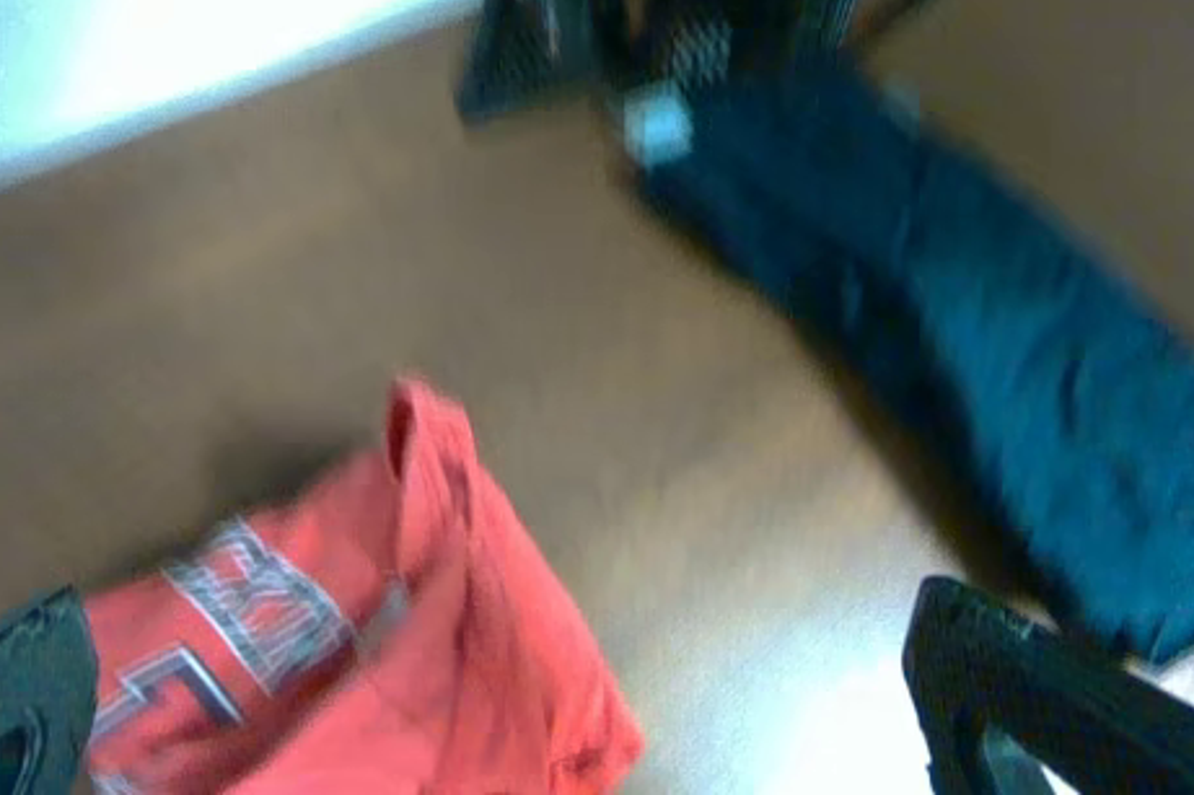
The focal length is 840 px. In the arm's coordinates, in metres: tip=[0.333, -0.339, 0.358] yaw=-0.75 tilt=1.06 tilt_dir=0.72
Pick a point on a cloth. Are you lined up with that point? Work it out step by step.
Cloth: at (358, 653)
Spot straight below the gripper: below the image
Offset right in the image ≈ -0.012 m
Offset up in the image ≈ 0.061 m
Image right, in the arm's axes = (cos(yaw), sin(yaw)) = (cos(-0.75), sin(-0.75)) = (0.732, -0.682)
Image up, in the arm's axes = (-sin(yaw), cos(yaw)) = (0.682, 0.732)
Move = offset right · image right + offset up · image up = -0.012 · (0.732, -0.682) + 0.061 · (0.682, 0.732) = (0.033, 0.053) m
Goal = tip + move = (0.333, -0.339) + (0.033, 0.053) = (0.366, -0.286) m
Length of the move = √(0.033² + 0.053²) = 0.062 m
Lined up (within 0.02 m)? 0.062 ≥ 0.02, so no
